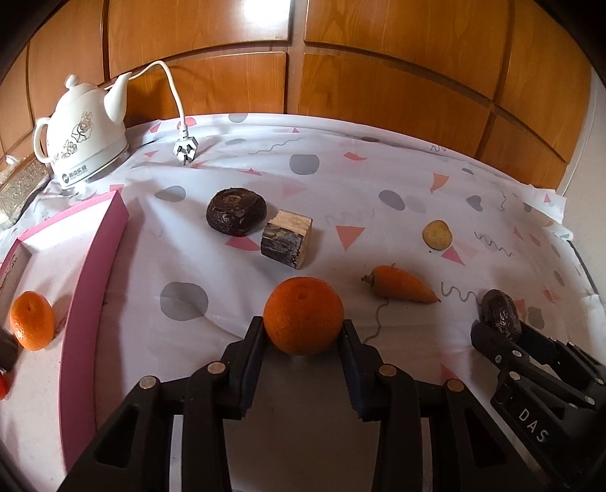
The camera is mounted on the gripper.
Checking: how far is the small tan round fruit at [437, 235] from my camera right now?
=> Looks like 17.4cm.
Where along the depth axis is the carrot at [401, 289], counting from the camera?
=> 13.4cm.
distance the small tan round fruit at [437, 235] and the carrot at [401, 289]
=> approx 7.8cm
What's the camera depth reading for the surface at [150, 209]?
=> I'd say 16.8cm.
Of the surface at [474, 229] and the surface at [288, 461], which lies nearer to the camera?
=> That's the surface at [288, 461].
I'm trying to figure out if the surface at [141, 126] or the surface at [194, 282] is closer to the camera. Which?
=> Should be the surface at [194, 282].
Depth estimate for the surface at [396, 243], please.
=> Roughly 18.2cm.
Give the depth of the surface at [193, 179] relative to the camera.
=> Looks like 19.9cm.
